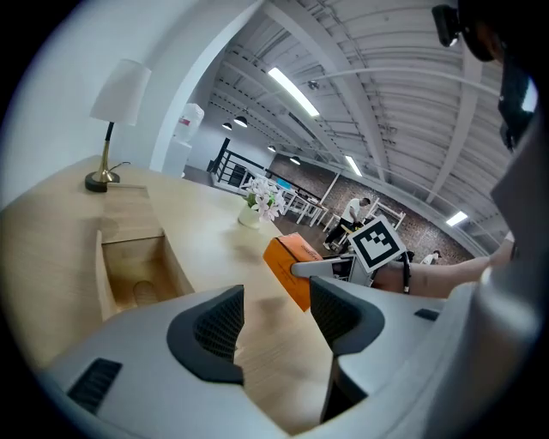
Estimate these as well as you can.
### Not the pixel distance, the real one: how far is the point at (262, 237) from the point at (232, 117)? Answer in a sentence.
They're about 5.79 m apart.

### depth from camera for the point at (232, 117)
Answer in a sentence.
I'd say 4.24 m.

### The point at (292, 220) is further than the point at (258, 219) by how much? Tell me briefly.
Looks like 3.28 m.

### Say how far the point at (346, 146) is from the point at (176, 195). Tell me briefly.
Around 4.55 m, point to point.

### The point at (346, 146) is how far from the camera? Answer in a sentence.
The point at (346, 146) sits about 3.48 m away.

